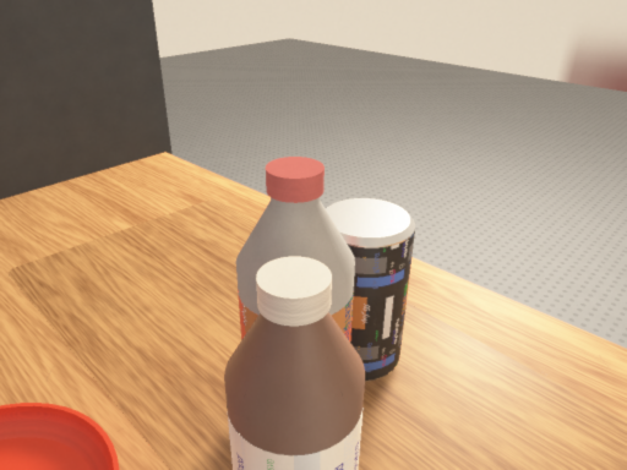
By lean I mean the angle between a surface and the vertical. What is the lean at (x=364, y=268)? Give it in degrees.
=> 0°
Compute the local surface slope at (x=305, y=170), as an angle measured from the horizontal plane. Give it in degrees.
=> 1°
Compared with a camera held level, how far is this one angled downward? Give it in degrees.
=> 29°
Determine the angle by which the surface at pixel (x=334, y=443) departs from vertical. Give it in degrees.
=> 1°
